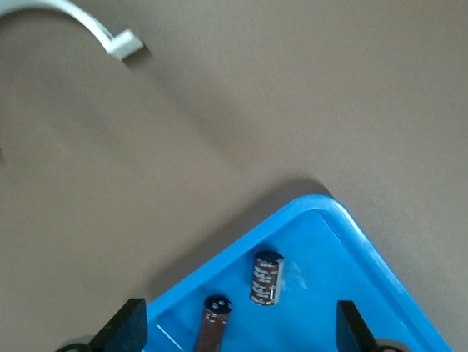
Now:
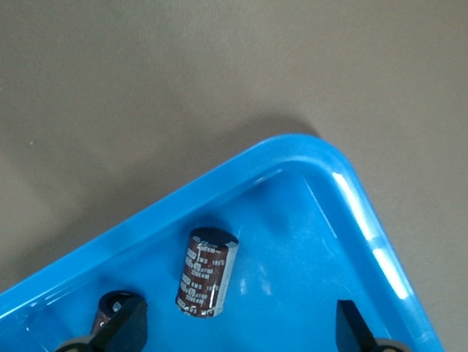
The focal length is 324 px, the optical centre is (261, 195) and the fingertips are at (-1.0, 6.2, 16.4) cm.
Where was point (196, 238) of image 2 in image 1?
[259, 260]
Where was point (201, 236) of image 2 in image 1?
[262, 257]
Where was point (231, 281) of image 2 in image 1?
[282, 282]
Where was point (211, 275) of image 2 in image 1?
[271, 280]
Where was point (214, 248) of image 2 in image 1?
[270, 264]
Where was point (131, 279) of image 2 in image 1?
[219, 287]
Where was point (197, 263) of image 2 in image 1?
[262, 274]
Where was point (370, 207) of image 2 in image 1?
[362, 231]
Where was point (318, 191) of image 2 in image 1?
[329, 222]
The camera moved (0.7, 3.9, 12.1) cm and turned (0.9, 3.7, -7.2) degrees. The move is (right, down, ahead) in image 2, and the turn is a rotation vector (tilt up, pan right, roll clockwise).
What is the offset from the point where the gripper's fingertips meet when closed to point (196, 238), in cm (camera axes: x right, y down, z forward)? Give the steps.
Same point in image 1: (259, 260)
Lens distortion: small
Without the rotation = (259, 260) rotated by (-0.9, -3.7, 7.2) degrees = (230, 263)
Shift in x = 230 − 196 = 34 px
Pixels from centre = 230 − 261 = -31 px
Depth = (focal length × move right − pixels from centre × move ahead) / shift = (324 × 0.7 − (-31) × 12.1) / 34 = (226.8 − (-375.1)) / 34 = 601.9 / 34 = 17.7 cm
Right of the camera = (x − centre x) × depth / focal length = (196 − 261) × 17.7 / 324 = -3.6 cm
Down from the camera = (y − centre y) × depth / focal length = (238 − 195) × 17.7 / 324 = 2.3 cm
Offset = (right, down, depth) − fingertips = (-3.6, 2.3, 17.7) − (-1.0, 6.2, 16.4) = (-2.6, -3.9, 1.3) cm
If I closed now, would that point be between the fingertips? no
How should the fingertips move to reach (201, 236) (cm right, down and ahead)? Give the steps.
Same point in image 1: (262, 257)
Lens distortion: small
Without the rotation = (262, 257) rotated by (-0.9, -3.7, 7.2) degrees = (233, 261)
Shift in x = 233 − 201 = 32 px
Pixels from centre = 233 − 261 = -28 px
Depth = (focal length × move right − pixels from centre × move ahead) / shift = (324 × 0.7 − (-28) × 12.1) / 32 = (226.8 − (-338.8)) / 32 = 565.6 / 32 = 17.7 cm
Right of the camera = (x − centre x) × depth / focal length = (201 − 261) × 17.7 / 324 = -3.3 cm
Down from the camera = (y − centre y) × depth / focal length = (236 − 195) × 17.7 / 324 = 2.2 cm
Offset = (right, down, depth) − fingertips = (-3.3, 2.2, 17.7) − (-1.0, 6.2, 16.4) = (-2.3, -4.0, 1.3) cm
If I closed now, would that point be between the fingertips? no
